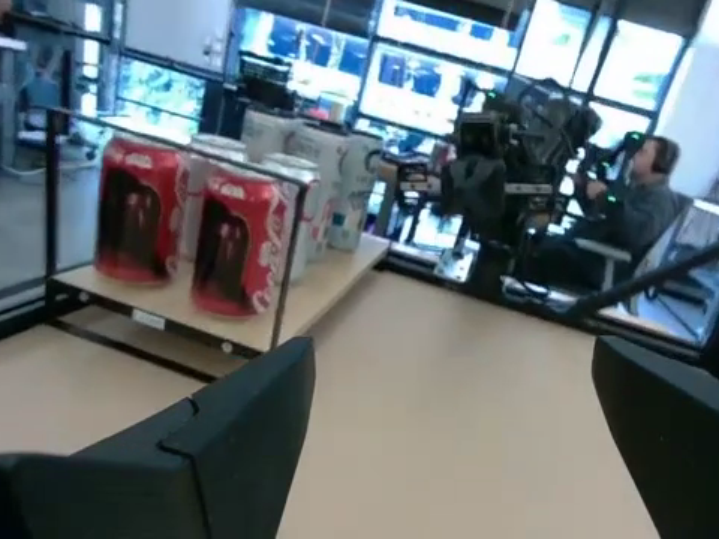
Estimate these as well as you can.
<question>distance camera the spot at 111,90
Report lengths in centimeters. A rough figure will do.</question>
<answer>411</answer>
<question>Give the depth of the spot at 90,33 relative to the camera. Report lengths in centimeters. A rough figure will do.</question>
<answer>390</answer>
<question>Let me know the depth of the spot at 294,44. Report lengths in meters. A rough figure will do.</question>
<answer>3.71</answer>
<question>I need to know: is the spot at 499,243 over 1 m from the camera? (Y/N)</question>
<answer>N</answer>
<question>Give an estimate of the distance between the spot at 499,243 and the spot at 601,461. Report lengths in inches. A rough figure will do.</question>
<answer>14</answer>
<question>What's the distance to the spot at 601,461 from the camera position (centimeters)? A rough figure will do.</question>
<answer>41</answer>
